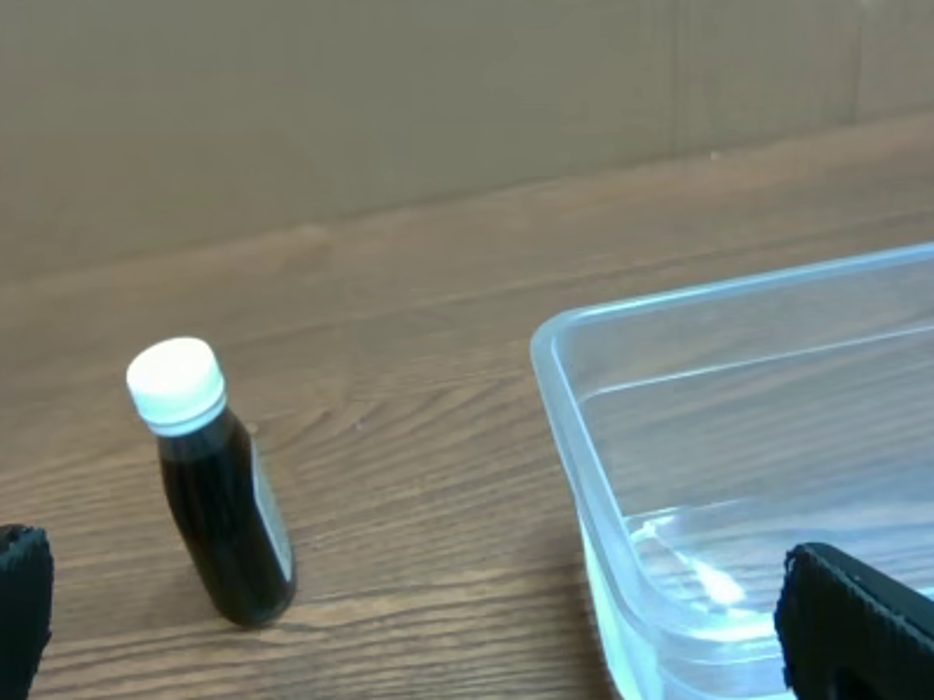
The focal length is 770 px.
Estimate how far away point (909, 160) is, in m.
0.533
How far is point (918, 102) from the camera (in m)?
0.605
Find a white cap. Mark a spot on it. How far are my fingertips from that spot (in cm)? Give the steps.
Where the fingertips would meet: pixel (407, 570), depth ≈ 9.5 cm
White cap: pixel (179, 391), depth ≈ 25.0 cm
Forward = object depth - fingertip depth = 25.0 - 9.5 = 15.5 cm
Right of the fingertips ≈ -7.6 cm
Down from the fingertips ≈ -0.4 cm
Total distance = √(forward² + right² + down²) = √(15.5² + (-7.6)² + (-0.4)²) = 17.3 cm
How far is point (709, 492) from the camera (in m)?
0.307
